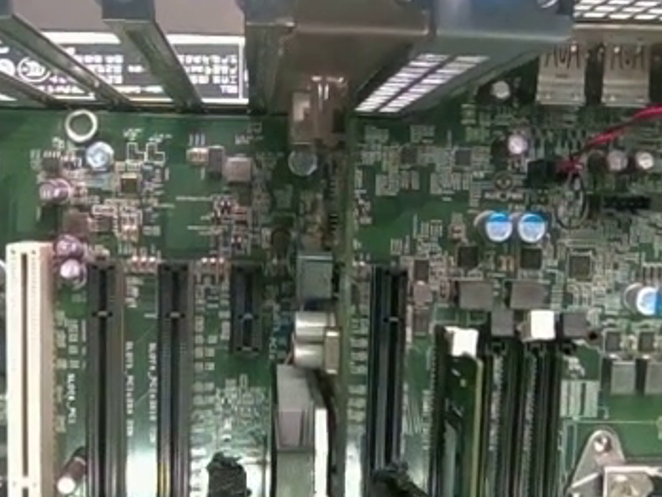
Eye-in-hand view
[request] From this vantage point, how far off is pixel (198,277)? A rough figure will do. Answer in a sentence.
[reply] The depth of pixel (198,277) is 215 millimeters.
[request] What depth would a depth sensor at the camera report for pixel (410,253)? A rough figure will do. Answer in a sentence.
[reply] Looking through the camera, pixel (410,253) is about 221 millimeters away.
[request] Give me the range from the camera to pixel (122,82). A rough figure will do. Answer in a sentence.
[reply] The camera sees pixel (122,82) at a depth of 169 millimeters.
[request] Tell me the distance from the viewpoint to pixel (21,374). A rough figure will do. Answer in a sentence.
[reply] The range from the camera to pixel (21,374) is 200 millimeters.
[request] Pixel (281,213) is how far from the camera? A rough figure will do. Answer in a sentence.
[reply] The distance from the camera to pixel (281,213) comes out to 217 millimeters.
